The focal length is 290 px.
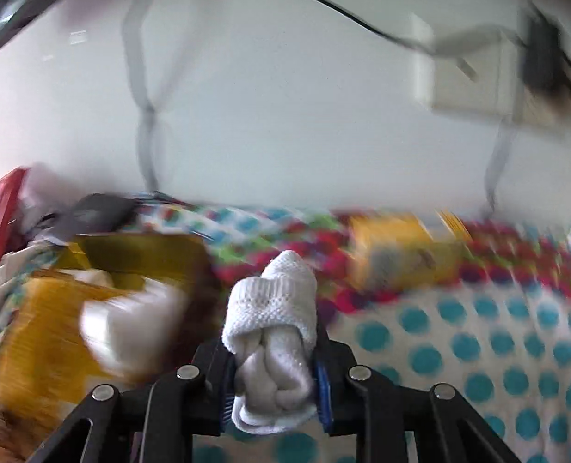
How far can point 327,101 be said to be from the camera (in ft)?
0.781

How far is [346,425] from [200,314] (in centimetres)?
13.2

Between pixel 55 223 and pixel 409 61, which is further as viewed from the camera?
pixel 55 223

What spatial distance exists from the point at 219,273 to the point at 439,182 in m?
0.236

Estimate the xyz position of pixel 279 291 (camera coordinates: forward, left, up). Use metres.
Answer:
(0.100, 0.002, -0.022)

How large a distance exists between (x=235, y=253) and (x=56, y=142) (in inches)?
13.62

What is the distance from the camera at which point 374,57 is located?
203 millimetres

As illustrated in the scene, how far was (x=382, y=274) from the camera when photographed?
196 millimetres

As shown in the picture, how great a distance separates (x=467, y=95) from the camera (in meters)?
0.195

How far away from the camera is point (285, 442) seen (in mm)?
128

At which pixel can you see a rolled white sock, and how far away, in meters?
[274, 339], 0.092 meters

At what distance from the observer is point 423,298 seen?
198 millimetres

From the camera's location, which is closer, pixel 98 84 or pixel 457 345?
pixel 457 345

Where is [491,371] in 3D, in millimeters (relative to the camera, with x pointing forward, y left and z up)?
(138, -143, -94)

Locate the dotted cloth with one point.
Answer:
(509, 362)

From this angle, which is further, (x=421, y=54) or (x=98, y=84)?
(x=98, y=84)

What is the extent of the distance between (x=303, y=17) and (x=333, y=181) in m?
0.166

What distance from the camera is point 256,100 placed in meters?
0.249

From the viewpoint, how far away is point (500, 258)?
8.52 inches
